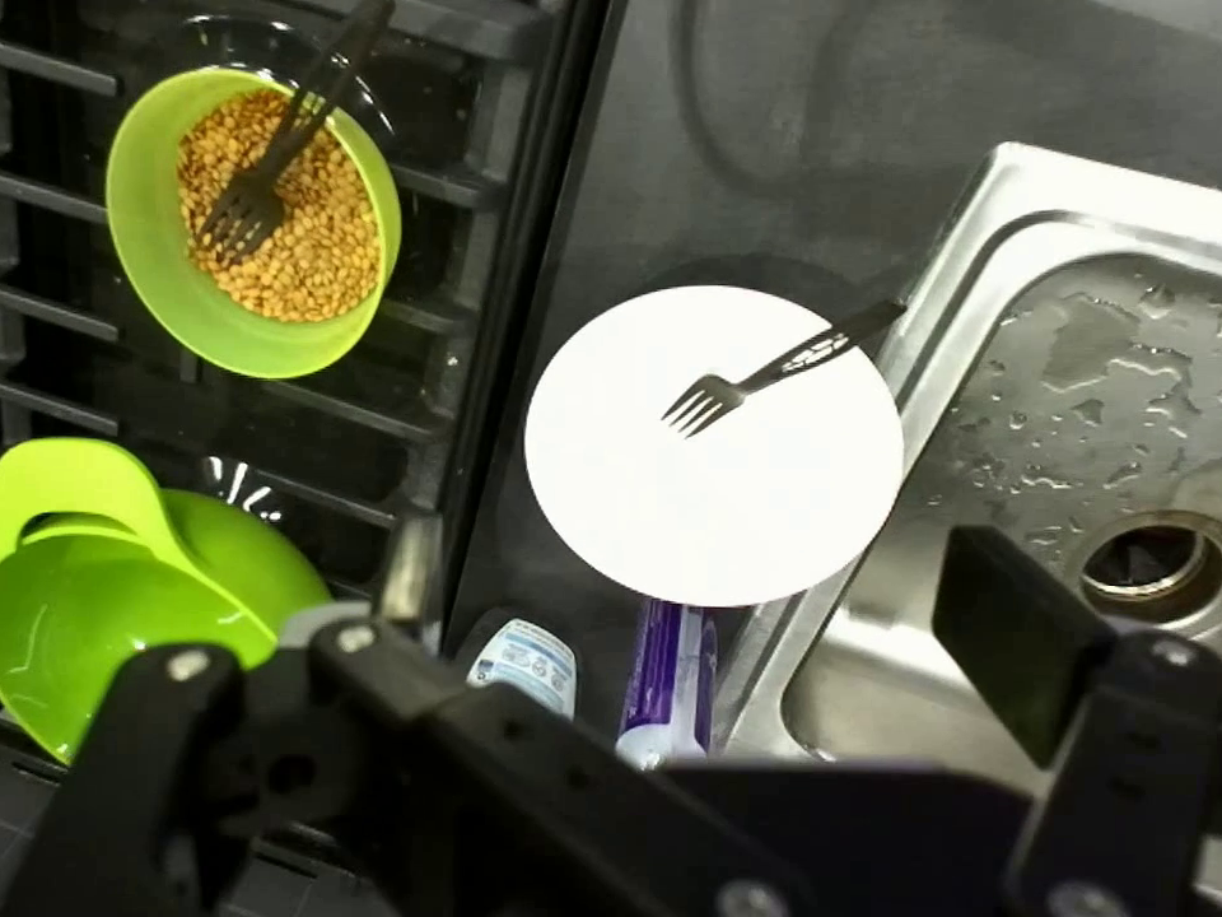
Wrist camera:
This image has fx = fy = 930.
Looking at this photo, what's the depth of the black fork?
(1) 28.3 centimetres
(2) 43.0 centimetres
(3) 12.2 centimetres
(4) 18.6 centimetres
2

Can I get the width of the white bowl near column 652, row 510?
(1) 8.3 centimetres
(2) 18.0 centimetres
2

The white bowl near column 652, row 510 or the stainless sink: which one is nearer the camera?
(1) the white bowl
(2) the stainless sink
2

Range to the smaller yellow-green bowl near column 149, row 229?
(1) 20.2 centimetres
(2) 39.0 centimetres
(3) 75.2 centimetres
2

